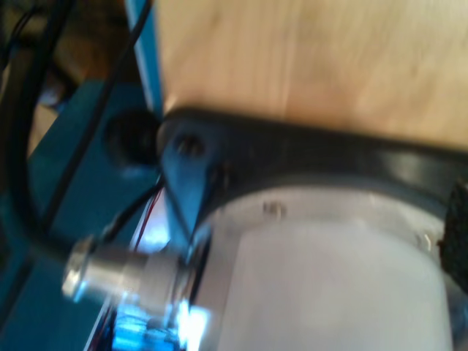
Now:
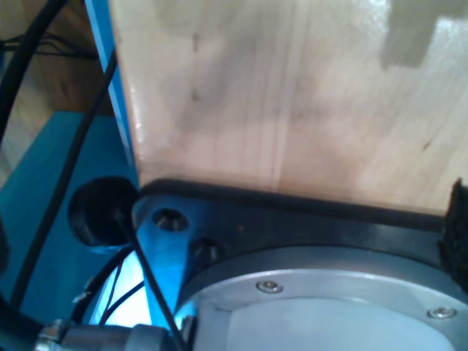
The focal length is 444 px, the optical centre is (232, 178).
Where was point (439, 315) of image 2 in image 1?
[428, 238]
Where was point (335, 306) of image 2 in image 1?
[332, 223]
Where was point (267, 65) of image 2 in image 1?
out of view
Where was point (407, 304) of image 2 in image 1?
[398, 225]
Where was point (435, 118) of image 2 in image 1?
[421, 43]
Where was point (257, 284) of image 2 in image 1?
[264, 204]
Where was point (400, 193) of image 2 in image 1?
[393, 120]
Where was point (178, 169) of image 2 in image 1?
[198, 95]
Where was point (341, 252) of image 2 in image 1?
[339, 173]
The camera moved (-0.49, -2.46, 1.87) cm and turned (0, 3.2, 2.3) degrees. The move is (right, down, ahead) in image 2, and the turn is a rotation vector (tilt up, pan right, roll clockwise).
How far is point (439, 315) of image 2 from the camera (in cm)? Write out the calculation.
Match in image 1: (428, 238)
Lens distortion: small
Without the rotation = (428, 238) rotated by (0, -3.2, -2.3) degrees = (401, 229)
Parallax in y = 229 - 315 = -86 px
Pixels from centre = 229 - 178 = 51 px
Depth = (focal length * move down - pixels from centre * move ahead) / parallax = (444 * (-2.46) - 51 * 1.87) / (-86) = (-1092.24 - 95.37) / (-86) = -1187.61 / (-86) = 13.8 cm
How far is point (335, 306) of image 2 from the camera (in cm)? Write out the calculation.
Match in image 1: (332, 223)
Lens distortion: small
Without the rotation = (332, 223) rotated by (0, -3.2, -2.3) degrees = (308, 219)
Parallax in y = 219 - 306 = -87 px
Pixels from centre = 219 - 178 = 41 px
Depth = (focal length * move down - pixels from centre * move ahead) / parallax = (444 * (-2.46) - 41 * 1.87) / (-87) = (-1092.24 - 76.67) / (-87) = -1168.91 / (-87) = 13.4 cm
